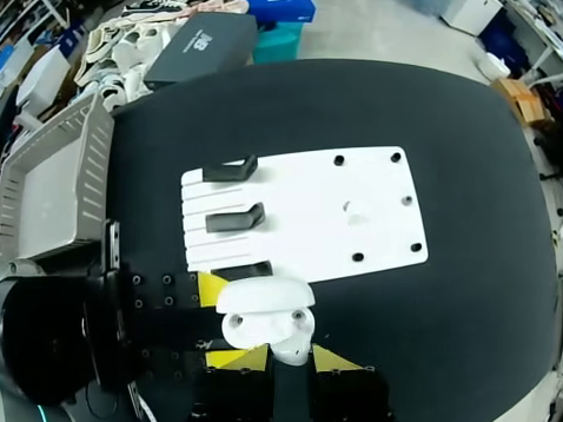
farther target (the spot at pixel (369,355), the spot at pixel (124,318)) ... spot at pixel (369,355)
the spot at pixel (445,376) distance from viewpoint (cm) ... 24.1
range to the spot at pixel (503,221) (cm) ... 29.3
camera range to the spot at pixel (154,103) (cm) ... 35.3
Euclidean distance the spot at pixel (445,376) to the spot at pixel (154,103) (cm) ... 62.6
